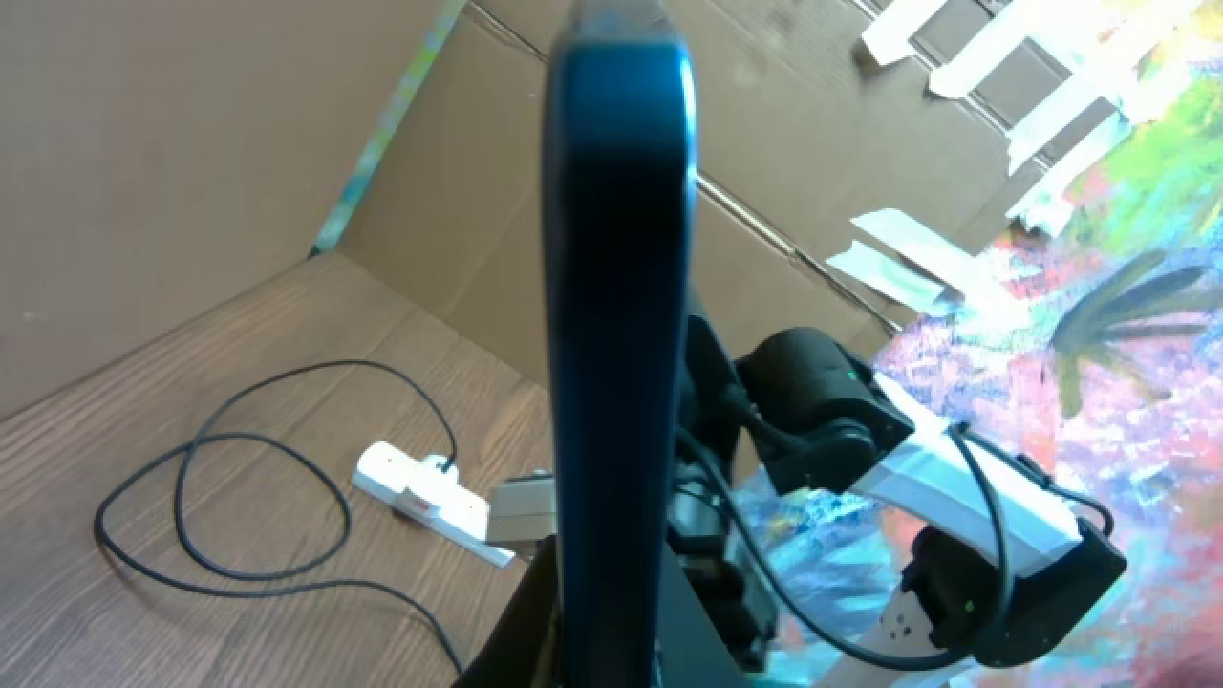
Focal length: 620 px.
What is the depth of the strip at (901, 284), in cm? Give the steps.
Real span: about 16.7 cm
Endpoints: (843, 253), (934, 301)
Span in pixels = sqrt((934 - 843)^2 + (301 - 253)^2) = 103 px
Distance = focal length * real span / span in pixels = 620 * 16.7 / 103 = 100.5 cm
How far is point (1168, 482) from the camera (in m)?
1.072
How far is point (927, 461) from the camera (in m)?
0.350
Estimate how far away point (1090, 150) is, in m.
0.866
